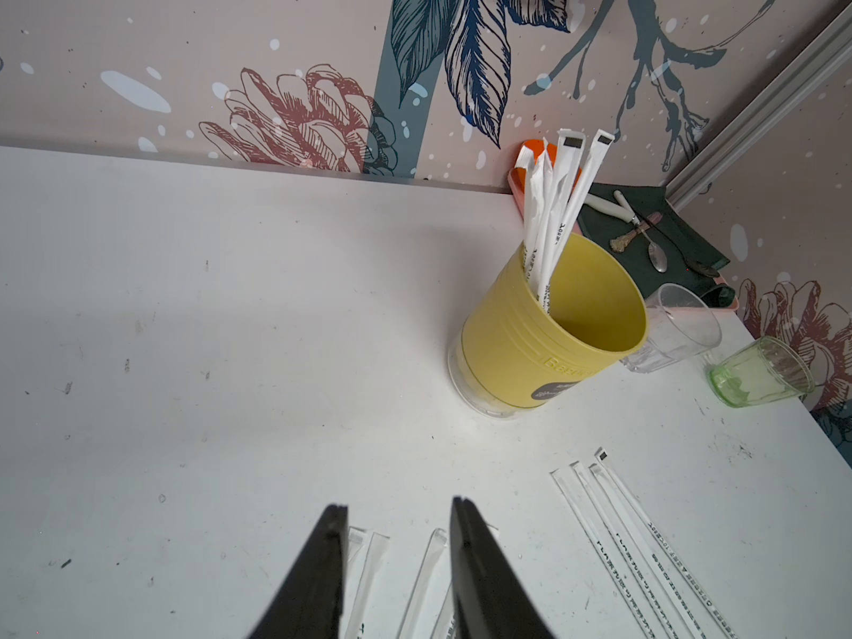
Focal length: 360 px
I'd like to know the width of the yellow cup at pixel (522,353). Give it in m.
roughly 0.103 m
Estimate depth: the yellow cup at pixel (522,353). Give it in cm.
It's about 28.5 cm away.
